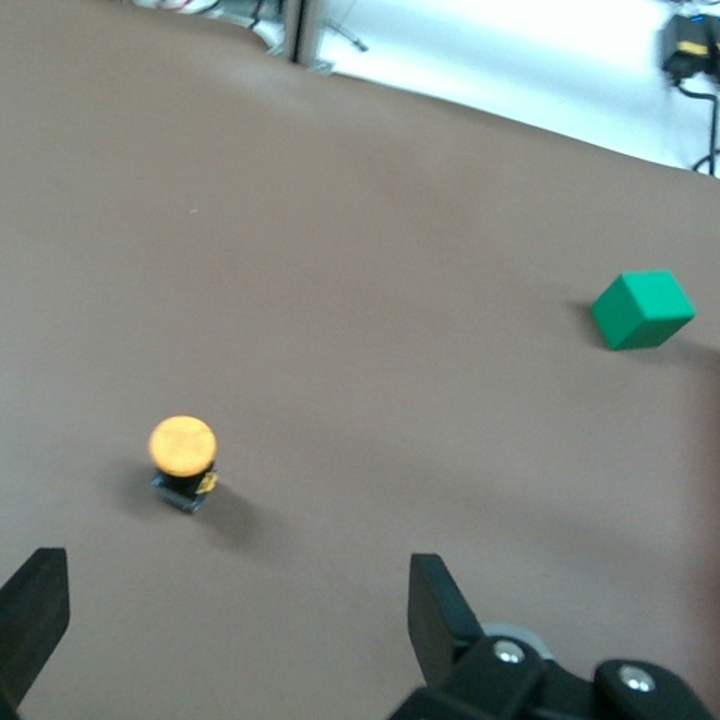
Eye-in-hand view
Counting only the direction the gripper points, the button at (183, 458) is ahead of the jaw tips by 7.4 inches.
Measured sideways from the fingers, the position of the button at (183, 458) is 1.8 inches left.
